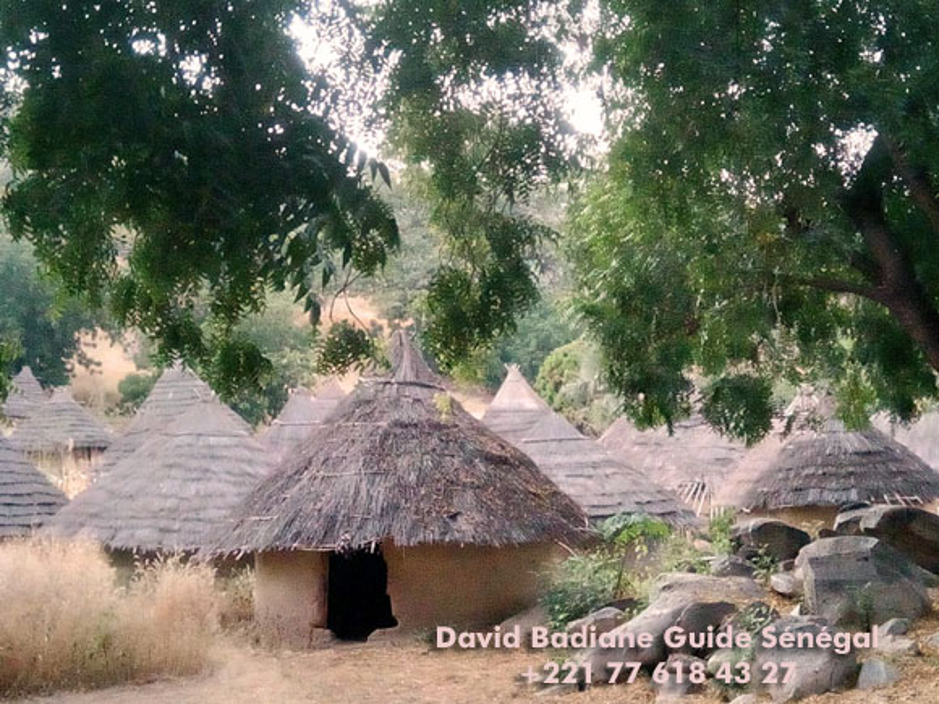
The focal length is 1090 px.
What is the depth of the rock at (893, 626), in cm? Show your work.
Edge pixels: (878, 628), (909, 626)
Physical span: about 21.7 cm
Apparent span = sqrt((909 - 878)^2 + (628 - 626)^2) = 31 px
Depth = focal length * physical span / apparent span = 1090 * 21.7 / 31 = 763.0 cm
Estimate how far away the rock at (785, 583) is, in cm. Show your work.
Edge pixels: (768, 584), (801, 584)
Physical span: about 26.8 cm
Apparent span = 801 - 768 = 33 px
Depth = focal length * physical span / apparent span = 1090 * 26.8 / 33 = 885.2 cm
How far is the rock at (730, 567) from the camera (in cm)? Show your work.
Edge pixels: (710, 567), (755, 568)
Physical span: about 39.2 cm
Apparent span = sqrt((755 - 710)^2 + (568 - 567)^2) = 45 px
Depth = focal length * physical span / apparent span = 1090 * 39.2 / 45 = 949.5 cm
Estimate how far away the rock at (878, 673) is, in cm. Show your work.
Edge pixels: (858, 674), (900, 674)
Physical span: about 25.3 cm
Apparent span = 900 - 858 = 42 px
Depth = focal length * physical span / apparent span = 1090 * 25.3 / 42 = 656.6 cm
